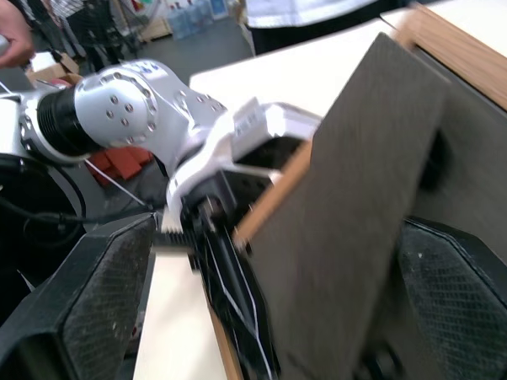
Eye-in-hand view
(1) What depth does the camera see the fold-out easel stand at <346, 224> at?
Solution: 0.104 meters
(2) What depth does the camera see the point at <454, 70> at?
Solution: 0.095 meters
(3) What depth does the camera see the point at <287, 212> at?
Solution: 0.134 meters
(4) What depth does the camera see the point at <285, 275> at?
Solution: 0.128 meters
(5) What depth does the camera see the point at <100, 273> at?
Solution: 0.065 meters
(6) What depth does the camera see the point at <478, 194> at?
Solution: 0.090 meters
